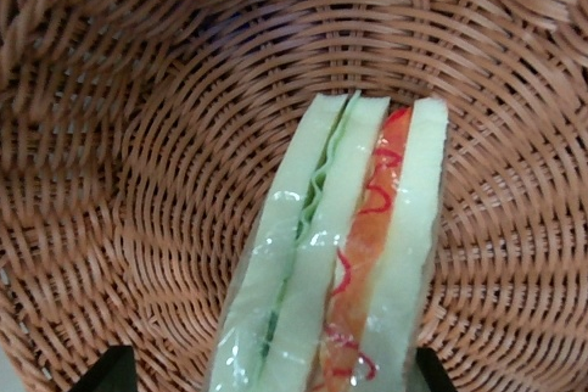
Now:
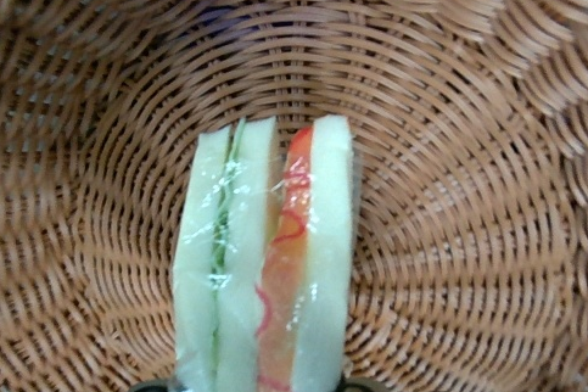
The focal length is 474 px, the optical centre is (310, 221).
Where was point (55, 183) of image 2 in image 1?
[98, 165]
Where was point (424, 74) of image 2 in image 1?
[489, 63]
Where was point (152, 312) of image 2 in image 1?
[192, 298]
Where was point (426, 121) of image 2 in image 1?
[489, 112]
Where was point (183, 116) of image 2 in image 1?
[232, 100]
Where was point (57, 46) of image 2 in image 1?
[109, 26]
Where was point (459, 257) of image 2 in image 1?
[514, 254]
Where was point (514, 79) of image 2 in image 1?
[585, 70]
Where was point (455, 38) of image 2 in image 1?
[525, 25]
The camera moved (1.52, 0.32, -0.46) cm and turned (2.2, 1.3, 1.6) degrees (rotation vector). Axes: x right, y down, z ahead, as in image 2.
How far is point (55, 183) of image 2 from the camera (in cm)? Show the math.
Same point in image 1: (98, 165)
Lens distortion: small
With the camera's turn undone = (98, 165) rotated by (-2.2, -1.3, -1.6) degrees = (85, 189)
Parallax in x = 85 - 55 = 30 px
Pixels from centre = 85 - 310 = -225 px
Depth = (focal length · move right - pixels from centre · move ahead) / parallax = (474 · 1.52 - (-225) · (-0.46)) / 30 = (720.48 - 103.5) / 30 = 616.98 / 30 = 20.6 cm
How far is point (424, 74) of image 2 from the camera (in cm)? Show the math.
Same point in image 1: (489, 63)
Lens distortion: small
With the camera's turn undone = (489, 63) rotated by (-2.2, -1.3, -1.6) degrees = (471, 79)
Parallax in x = 471 - 424 = 47 px
Pixels from centre = 471 - 310 = 161 px
Depth = (focal length · move right - pixels from centre · move ahead) / parallax = (474 · 1.52 - 161 · (-0.46)) / 47 = (720.48 - (-74.06)) / 47 = 794.54 / 47 = 16.9 cm
